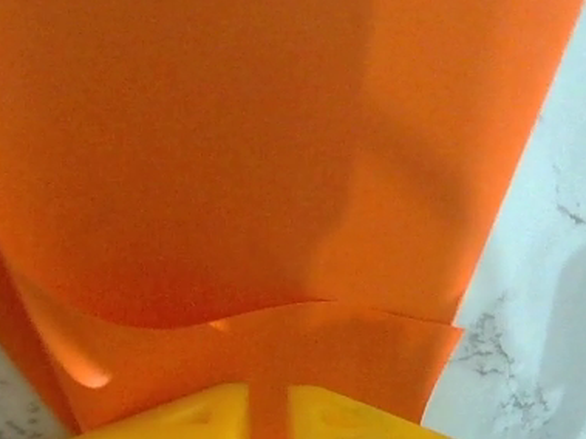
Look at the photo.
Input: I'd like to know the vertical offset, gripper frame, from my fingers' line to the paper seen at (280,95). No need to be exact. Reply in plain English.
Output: Jog 5 centimeters up.
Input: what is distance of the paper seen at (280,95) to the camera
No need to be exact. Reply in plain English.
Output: About 8 centimeters.
